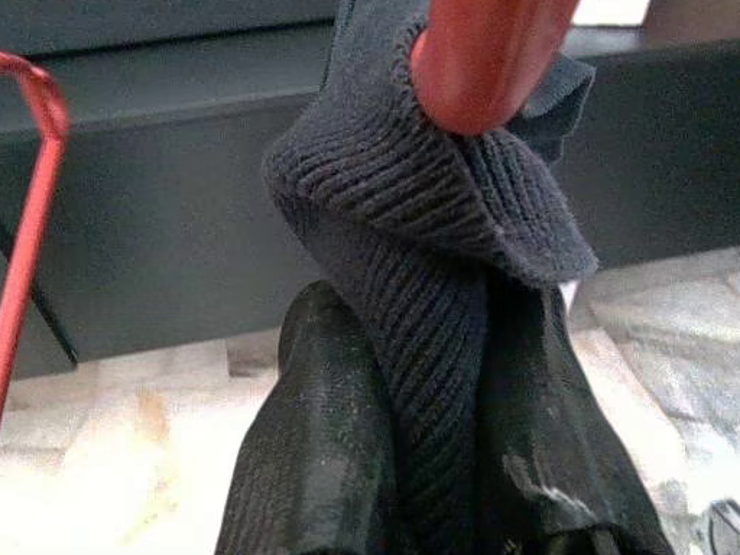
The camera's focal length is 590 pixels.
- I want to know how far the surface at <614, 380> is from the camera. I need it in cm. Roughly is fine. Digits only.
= 88
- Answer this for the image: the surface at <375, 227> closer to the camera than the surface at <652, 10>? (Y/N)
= Y
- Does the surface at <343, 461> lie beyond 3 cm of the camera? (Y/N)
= Y
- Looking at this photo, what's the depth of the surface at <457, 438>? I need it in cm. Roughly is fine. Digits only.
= 6
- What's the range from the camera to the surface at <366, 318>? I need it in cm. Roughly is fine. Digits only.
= 7
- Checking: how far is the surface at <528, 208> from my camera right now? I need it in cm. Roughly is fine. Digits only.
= 6
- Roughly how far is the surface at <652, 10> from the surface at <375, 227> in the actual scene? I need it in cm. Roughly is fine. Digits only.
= 76
